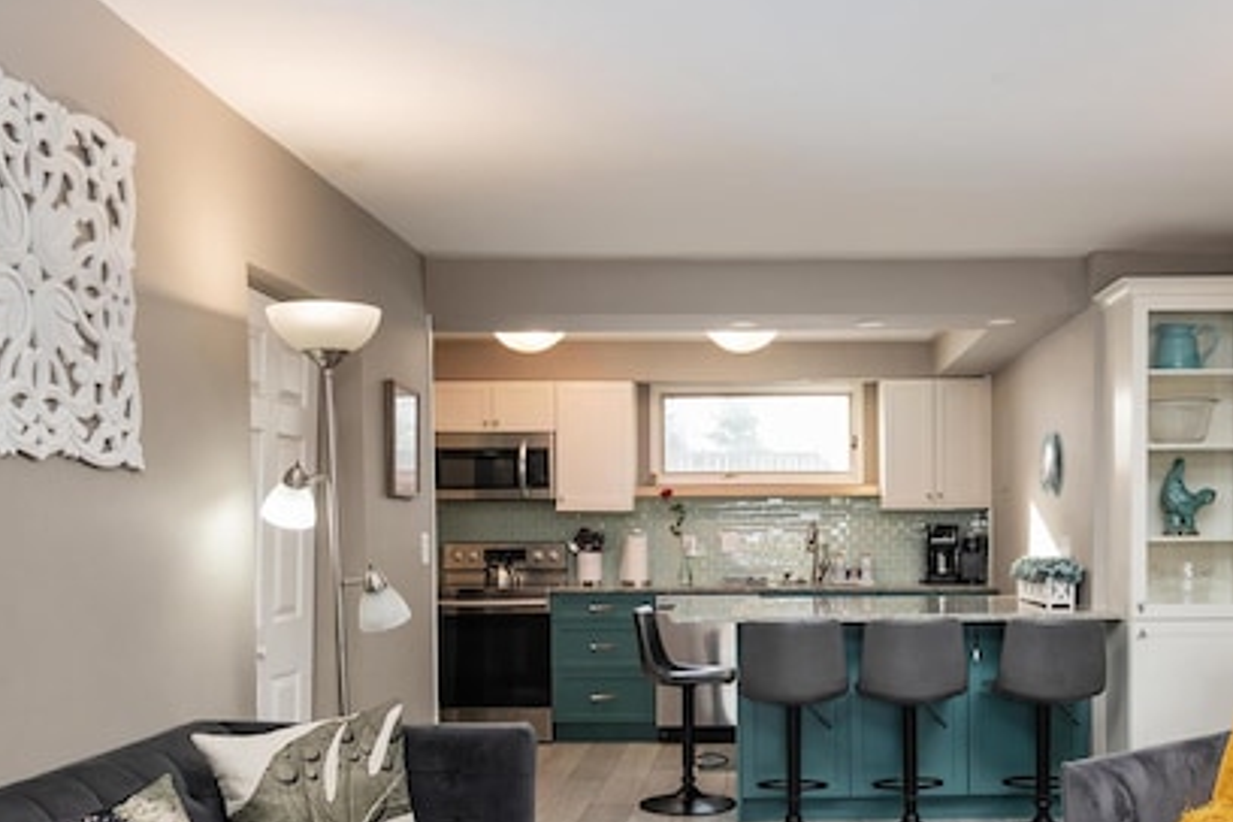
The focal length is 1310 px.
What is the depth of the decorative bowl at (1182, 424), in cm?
570.3
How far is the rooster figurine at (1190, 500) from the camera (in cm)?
568.4
